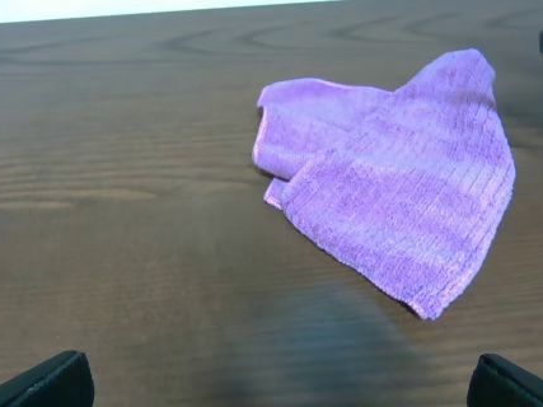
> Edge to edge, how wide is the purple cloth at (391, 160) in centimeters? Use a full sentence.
In reality, the purple cloth at (391, 160) is 18 cm wide.
